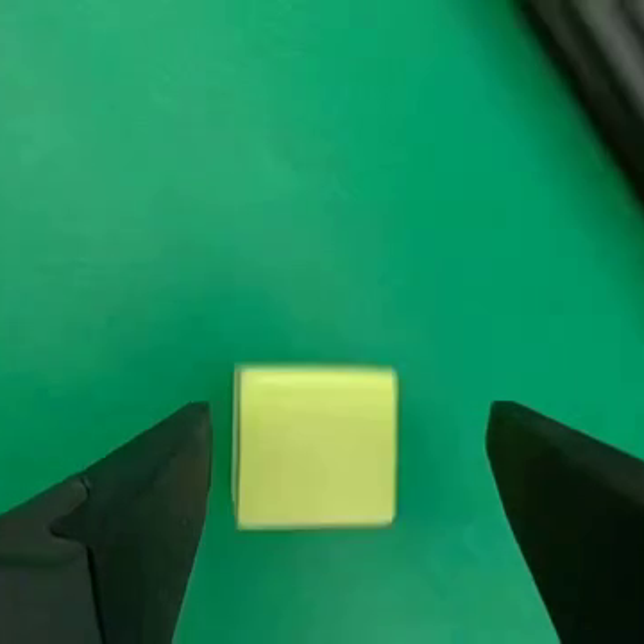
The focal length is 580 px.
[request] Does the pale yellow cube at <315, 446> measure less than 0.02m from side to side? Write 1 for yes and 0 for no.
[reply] 0
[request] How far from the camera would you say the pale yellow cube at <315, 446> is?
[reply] The camera is 10.8cm from the pale yellow cube at <315, 446>.
